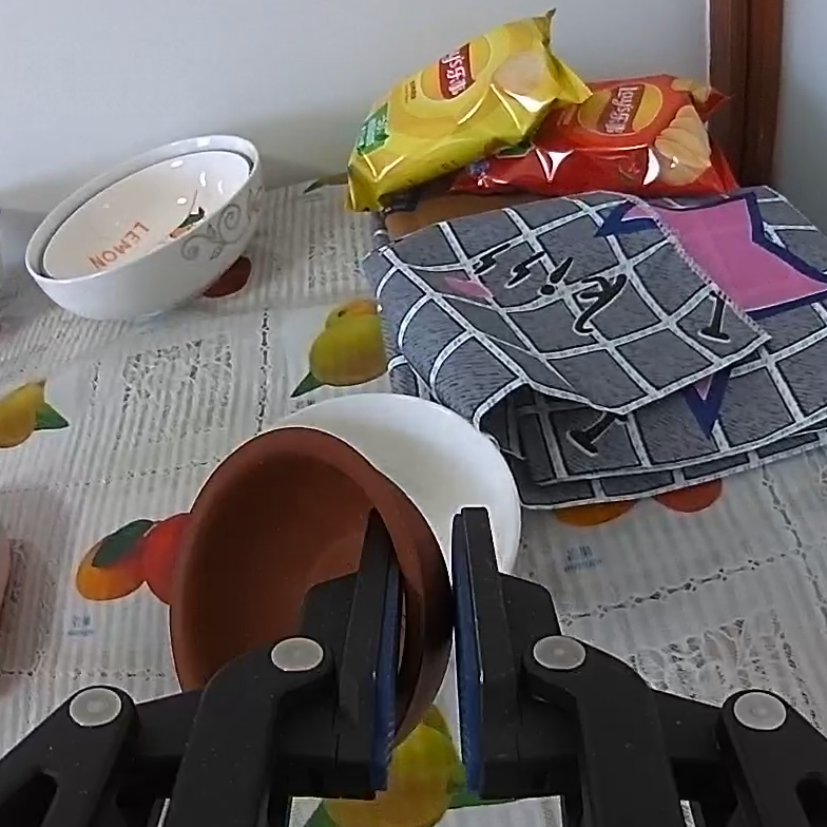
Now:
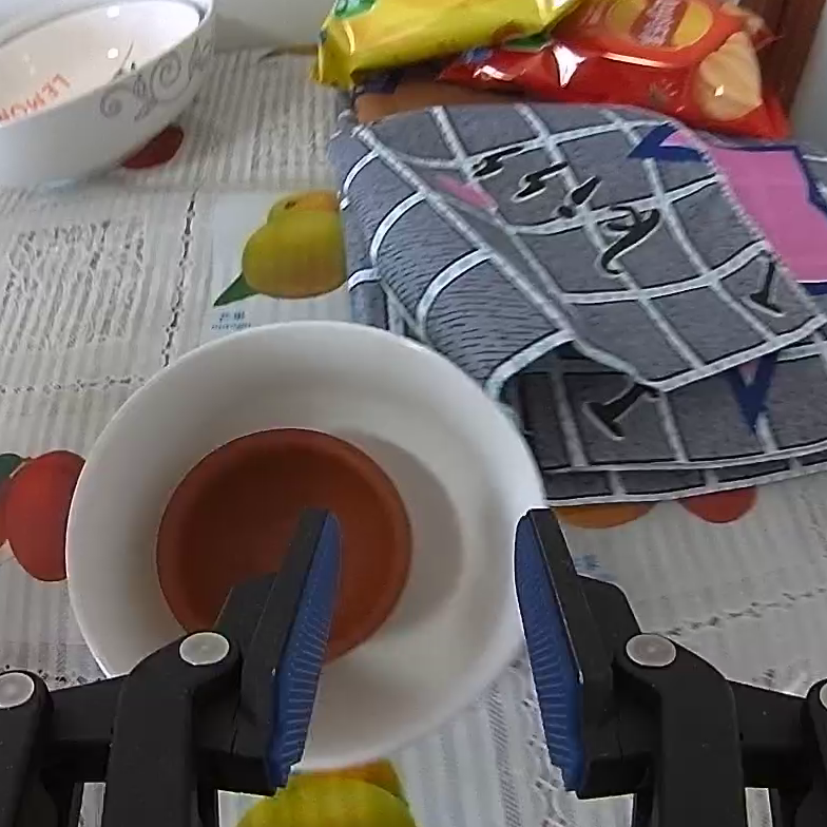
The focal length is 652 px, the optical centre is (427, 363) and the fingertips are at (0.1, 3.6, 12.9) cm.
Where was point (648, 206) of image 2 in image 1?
[614, 273]
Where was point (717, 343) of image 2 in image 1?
[669, 371]
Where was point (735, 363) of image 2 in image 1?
[684, 385]
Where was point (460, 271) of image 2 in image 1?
[454, 348]
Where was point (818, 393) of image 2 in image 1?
[763, 398]
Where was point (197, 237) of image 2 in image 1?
[273, 346]
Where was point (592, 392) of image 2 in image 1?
[573, 423]
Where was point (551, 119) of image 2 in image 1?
[531, 217]
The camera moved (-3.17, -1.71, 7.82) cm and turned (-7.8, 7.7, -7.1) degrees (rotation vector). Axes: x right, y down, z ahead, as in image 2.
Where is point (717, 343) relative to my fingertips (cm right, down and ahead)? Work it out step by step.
Match in image 1: (669, 371)
Lens distortion: large, but it mostly cancels out here
With the camera's turn undone = (669, 371) rotated by (7.8, -7.7, 7.1) degrees = (577, 307)
Parallax in x = 577 - 717 = -140 px
Pixels from centre = 577 - 427 = 150 px
Depth = (focal length * move right - pixels from centre * move ahead) / parallax = (652 * (-3.17) - 150 * 7.82) / (-140) = (-2066.84 - 1173) / (-140) = -3239.84 / (-140) = 23.1 cm
Right of the camera ≈ 11.1 cm
Down from the camera ≈ -0.8 cm
From the fingertips = (right, down, depth) - fingertips = (11.1, -0.8, 23.1) - (0.1, 3.6, 12.9) = (11.0, -4.4, 10.2) cm
Between the fingers? no
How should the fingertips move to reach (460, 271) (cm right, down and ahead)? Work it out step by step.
Match in image 1: (454, 348)
Lens distortion: small
With the camera's turn undone = (454, 348) rotated by (7.8, -7.7, 7.1) degrees = (373, 256)
Parallax in x = 373 - 460 = -87 px
Pixels from centre = 373 - 427 = -54 px
Depth = (focal length * move right - pixels from centre * move ahead) / parallax = (652 * (-3.17) - (-54) * 7.82) / (-87) = (-2066.84 - (-422.28)) / (-87) = -1644.56 / (-87) = 18.9 cm
Right of the camera = (x - centre x) * depth / focal length = (460 - 427) * 18.9 / 652 = 1.0 cm
Down from the camera = (y - centre y) * depth / focal length = (271 - 363) * 18.9 / 652 = -2.7 cm
From the fingertips = (right, down, depth) - fingertips = (1.0, -2.7, 18.9) - (0.1, 3.6, 12.9) = (0.9, -6.3, 6.0) cm
Between the fingers? no
